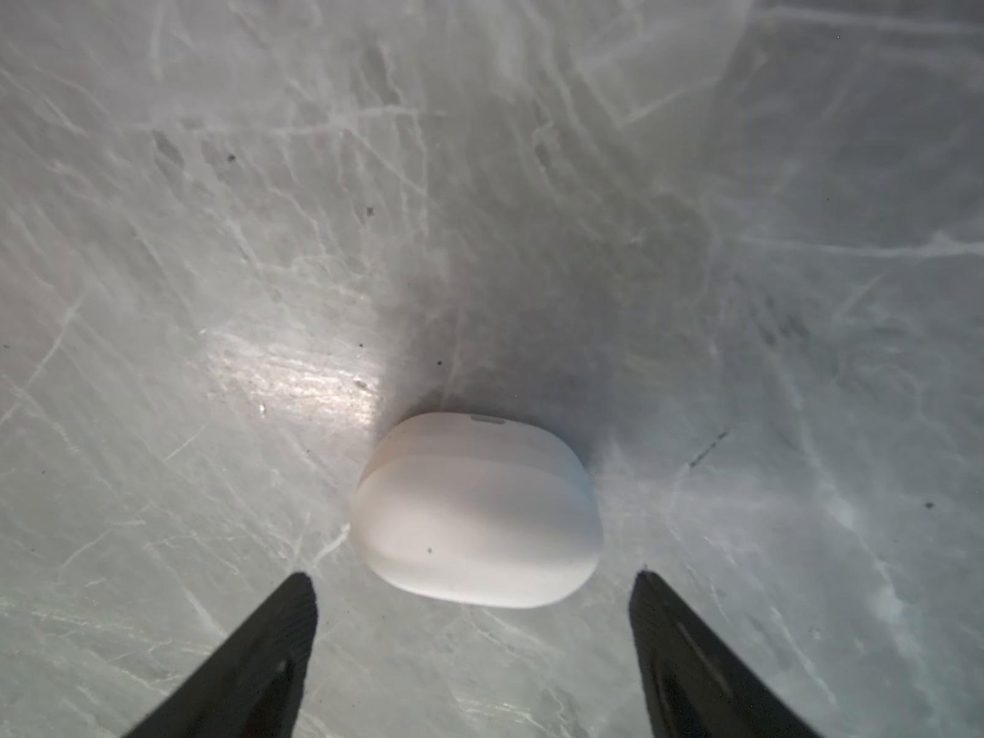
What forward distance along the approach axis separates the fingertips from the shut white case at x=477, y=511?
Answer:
About 0.2 in.
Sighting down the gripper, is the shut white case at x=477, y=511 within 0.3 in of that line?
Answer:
No.
